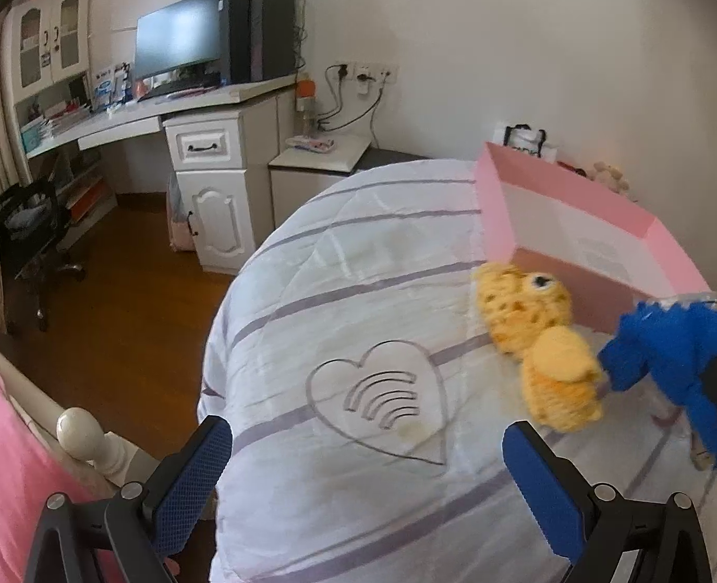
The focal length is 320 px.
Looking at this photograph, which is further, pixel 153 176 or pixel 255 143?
pixel 153 176

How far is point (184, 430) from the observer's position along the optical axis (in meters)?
0.928

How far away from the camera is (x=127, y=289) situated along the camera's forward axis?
139.8cm

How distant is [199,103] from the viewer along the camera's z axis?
98.7cm

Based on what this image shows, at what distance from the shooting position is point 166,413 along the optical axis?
38.17 inches

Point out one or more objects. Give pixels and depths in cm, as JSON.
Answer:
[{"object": "yellow knitted toy", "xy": [537, 319], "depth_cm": 19.5}, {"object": "desk", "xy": [172, 110], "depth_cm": 100.1}]

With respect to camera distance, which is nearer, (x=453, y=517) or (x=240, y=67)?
(x=453, y=517)

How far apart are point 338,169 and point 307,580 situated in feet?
4.403

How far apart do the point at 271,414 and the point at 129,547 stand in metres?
0.132

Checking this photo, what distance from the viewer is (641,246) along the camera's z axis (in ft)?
1.303

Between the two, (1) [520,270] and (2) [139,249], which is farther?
(2) [139,249]

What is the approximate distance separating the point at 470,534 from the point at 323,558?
0.238 feet

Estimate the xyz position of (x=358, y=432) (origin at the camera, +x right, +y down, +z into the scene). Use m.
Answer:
(0.000, 0.074, 0.165)

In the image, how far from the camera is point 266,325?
0.713 feet

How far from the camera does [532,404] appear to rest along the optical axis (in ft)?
0.555

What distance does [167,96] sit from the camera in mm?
1119

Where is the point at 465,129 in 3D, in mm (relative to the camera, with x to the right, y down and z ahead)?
(508, -800, 1422)

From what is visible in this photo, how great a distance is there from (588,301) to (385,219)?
196mm
